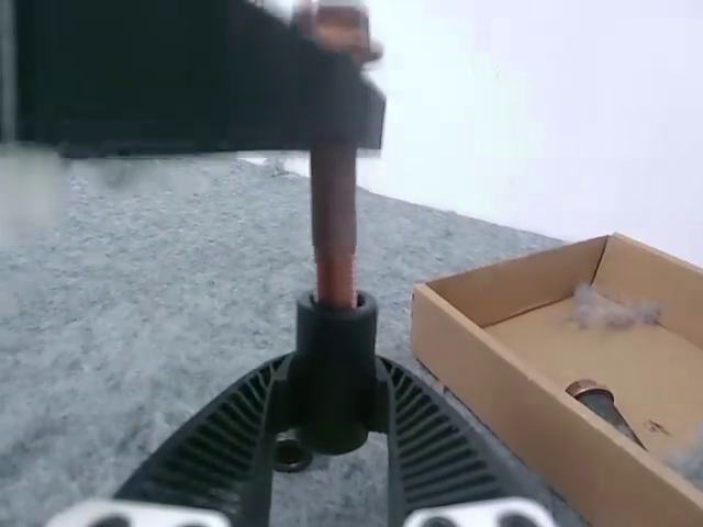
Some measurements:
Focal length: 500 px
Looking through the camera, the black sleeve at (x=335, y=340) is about 11 cm away.
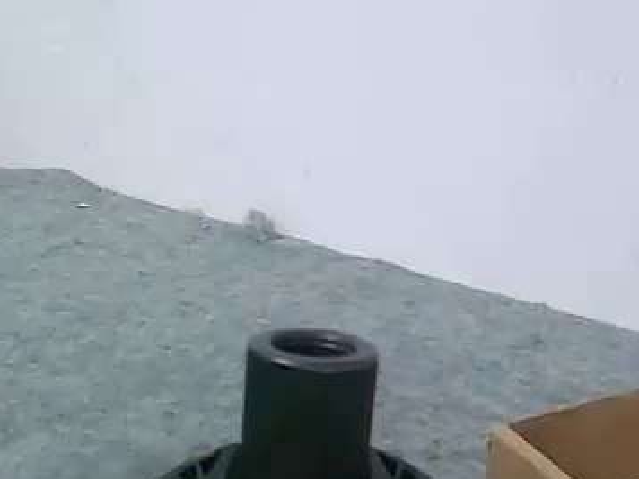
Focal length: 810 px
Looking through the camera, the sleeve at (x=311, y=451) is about 11 cm away.
